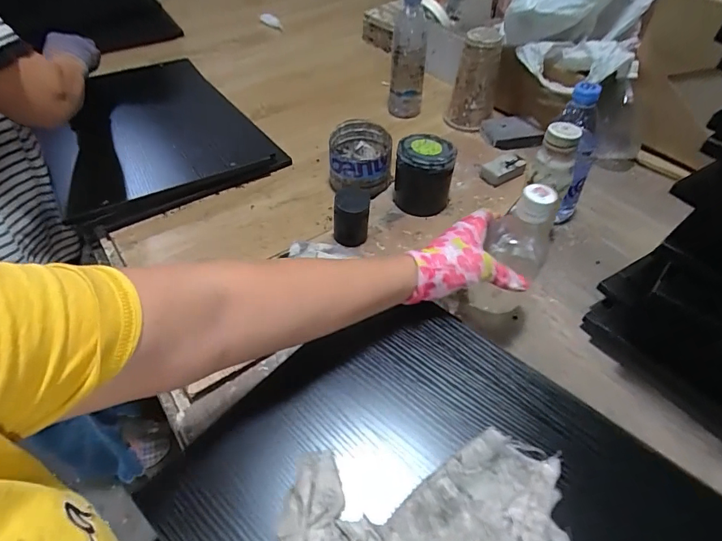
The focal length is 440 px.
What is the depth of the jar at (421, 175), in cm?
66.1
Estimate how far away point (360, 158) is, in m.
0.664
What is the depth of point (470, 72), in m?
0.758
